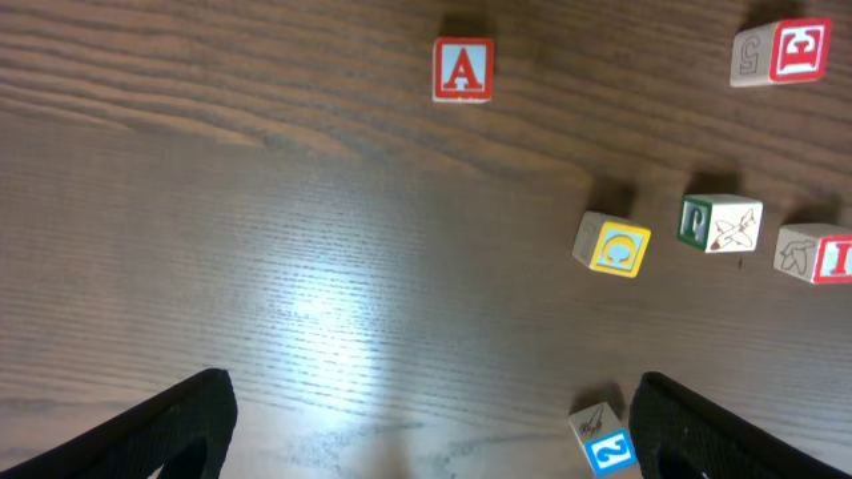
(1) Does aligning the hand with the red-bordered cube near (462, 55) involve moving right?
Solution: Yes
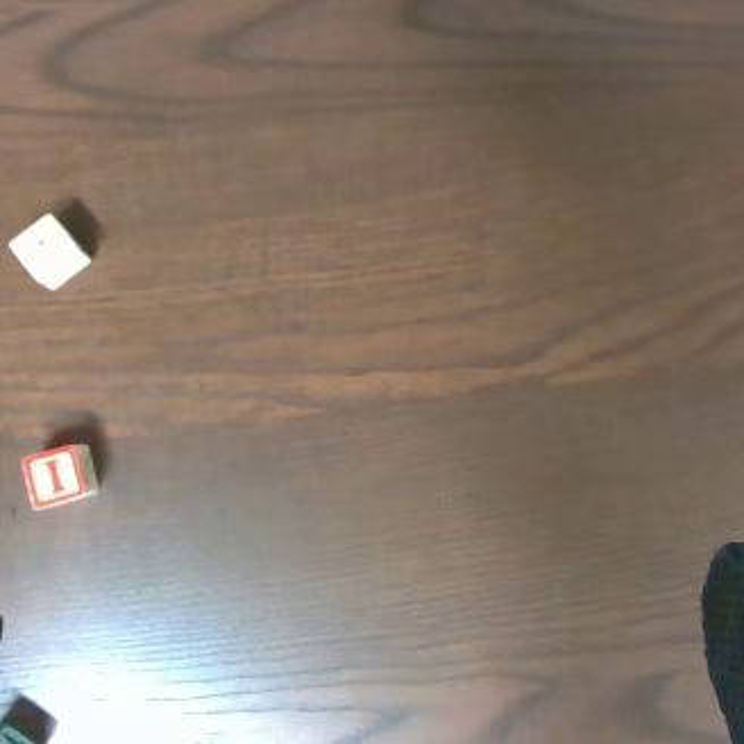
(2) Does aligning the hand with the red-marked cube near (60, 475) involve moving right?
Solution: No
